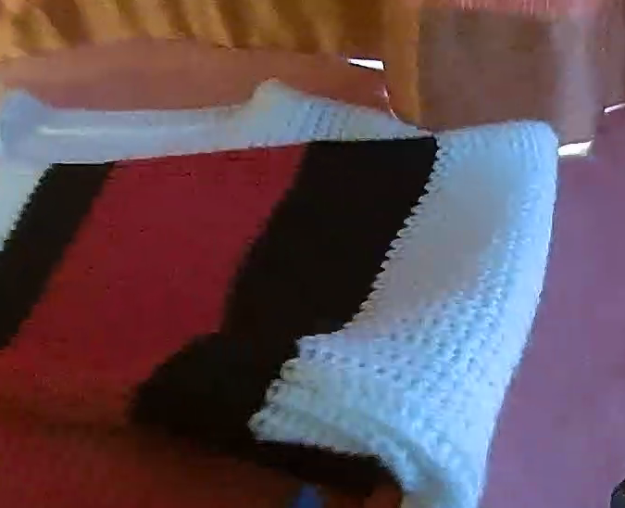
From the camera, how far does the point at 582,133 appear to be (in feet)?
0.85

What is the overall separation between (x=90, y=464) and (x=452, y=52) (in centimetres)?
21.6

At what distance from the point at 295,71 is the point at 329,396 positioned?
0.798ft

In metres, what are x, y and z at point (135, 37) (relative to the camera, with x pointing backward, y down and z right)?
(-0.380, -0.155, -0.134)

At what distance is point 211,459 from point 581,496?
0.10 meters

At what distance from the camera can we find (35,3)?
37.1 centimetres

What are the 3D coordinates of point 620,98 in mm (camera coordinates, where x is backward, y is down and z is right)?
(-279, -93, 164)

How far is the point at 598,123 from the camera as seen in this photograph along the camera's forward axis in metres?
0.27

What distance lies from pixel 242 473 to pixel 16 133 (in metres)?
0.29

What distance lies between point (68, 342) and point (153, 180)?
8.4cm

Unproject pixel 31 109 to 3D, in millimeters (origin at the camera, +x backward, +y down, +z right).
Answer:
(-347, -101, -195)

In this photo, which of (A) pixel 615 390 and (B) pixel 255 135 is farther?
(B) pixel 255 135

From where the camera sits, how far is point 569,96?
0.820 ft

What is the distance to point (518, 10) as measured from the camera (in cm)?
22.6

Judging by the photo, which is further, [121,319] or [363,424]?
[121,319]

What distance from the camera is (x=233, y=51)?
0.35 meters

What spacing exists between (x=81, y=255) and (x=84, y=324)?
0.04 m

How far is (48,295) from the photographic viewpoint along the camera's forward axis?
0.21m

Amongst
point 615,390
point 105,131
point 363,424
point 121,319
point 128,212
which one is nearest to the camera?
point 363,424

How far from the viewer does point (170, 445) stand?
0.16 m

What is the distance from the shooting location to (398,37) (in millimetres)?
249

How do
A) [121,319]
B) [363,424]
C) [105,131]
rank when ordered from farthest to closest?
[105,131]
[121,319]
[363,424]
